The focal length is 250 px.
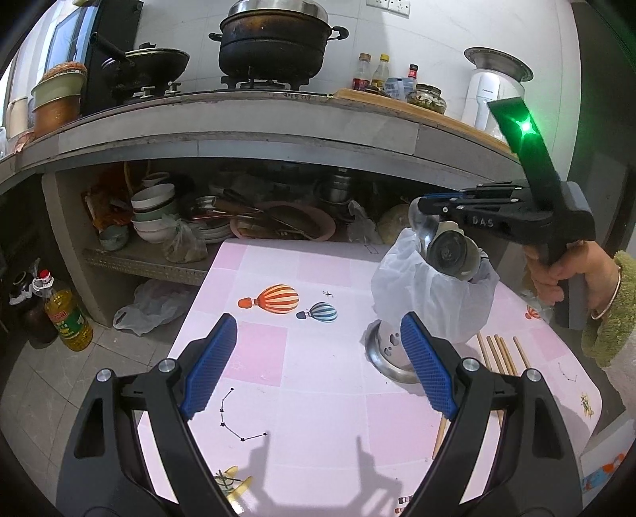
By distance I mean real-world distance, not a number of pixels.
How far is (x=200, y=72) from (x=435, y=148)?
0.908 m

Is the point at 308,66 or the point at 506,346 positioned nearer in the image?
the point at 506,346

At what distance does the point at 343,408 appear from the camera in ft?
0.784

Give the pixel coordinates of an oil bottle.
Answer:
(64, 314)

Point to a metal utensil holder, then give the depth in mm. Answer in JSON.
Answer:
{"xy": [425, 224], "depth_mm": 247}

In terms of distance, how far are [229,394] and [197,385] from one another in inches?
8.10

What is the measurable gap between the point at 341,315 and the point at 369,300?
63 mm

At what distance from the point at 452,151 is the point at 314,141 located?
23.3 cm

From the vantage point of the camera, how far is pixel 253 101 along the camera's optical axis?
30.7cm

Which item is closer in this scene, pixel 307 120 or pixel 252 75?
pixel 307 120

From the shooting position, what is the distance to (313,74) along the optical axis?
1.657ft

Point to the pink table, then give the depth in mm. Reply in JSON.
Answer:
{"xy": [310, 398], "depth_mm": 246}

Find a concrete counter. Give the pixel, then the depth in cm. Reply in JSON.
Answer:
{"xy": [278, 135], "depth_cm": 33.8}

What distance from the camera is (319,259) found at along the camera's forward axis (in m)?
0.465

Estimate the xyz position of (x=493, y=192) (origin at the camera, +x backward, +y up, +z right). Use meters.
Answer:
(-0.189, 0.059, 0.169)

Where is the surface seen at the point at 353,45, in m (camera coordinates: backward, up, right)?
(-0.647, 0.757, 0.125)

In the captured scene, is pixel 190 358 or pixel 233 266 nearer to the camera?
pixel 190 358

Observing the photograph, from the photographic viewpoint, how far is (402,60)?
2.198ft

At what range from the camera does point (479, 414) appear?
50mm

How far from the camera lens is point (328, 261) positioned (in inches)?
18.31

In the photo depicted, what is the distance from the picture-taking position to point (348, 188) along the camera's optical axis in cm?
83.6
